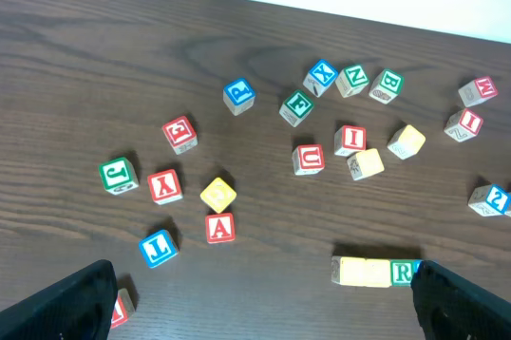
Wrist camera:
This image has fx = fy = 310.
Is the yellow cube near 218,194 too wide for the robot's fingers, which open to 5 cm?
No
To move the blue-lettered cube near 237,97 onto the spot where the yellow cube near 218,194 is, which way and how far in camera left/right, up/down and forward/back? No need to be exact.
Left: 2 cm, then down: 11 cm, then back: 3 cm
